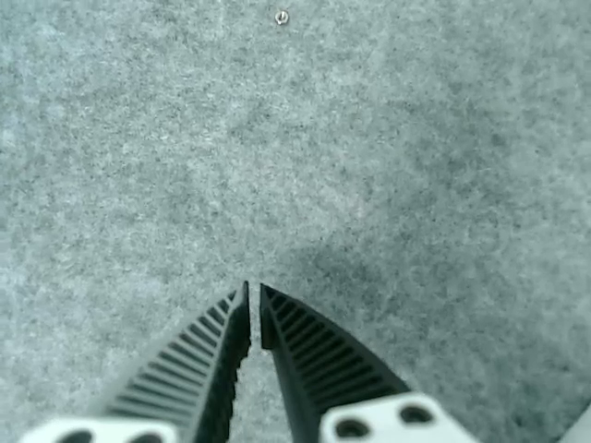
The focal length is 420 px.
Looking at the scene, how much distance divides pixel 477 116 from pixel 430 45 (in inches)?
1.39

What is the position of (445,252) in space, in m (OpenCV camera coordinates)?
(0.061, 0.012, 0.167)

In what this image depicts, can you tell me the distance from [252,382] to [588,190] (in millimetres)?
157

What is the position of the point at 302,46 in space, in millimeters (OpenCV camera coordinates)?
(3, -71, 171)

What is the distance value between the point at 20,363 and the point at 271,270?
0.10 m

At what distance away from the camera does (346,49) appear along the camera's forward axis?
0.17 m

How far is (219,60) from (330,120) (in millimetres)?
51

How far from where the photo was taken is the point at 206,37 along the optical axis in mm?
169

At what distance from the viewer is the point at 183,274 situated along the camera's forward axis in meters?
0.16

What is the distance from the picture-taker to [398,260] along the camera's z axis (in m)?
0.17

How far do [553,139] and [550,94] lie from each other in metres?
0.02

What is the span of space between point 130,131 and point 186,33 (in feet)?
0.15

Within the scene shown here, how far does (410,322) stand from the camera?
16.4 centimetres

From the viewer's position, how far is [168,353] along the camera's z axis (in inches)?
3.67

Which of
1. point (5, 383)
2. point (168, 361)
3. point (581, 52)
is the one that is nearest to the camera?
point (168, 361)

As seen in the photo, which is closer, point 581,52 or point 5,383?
point 5,383

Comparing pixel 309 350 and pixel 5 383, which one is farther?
pixel 5 383

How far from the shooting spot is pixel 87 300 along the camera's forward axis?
6.27 inches

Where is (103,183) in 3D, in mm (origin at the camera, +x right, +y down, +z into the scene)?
(-74, -15, 163)

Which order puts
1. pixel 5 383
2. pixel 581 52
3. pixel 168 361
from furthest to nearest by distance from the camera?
pixel 581 52, pixel 5 383, pixel 168 361

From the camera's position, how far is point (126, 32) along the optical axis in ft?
0.55

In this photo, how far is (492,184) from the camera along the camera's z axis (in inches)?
6.72
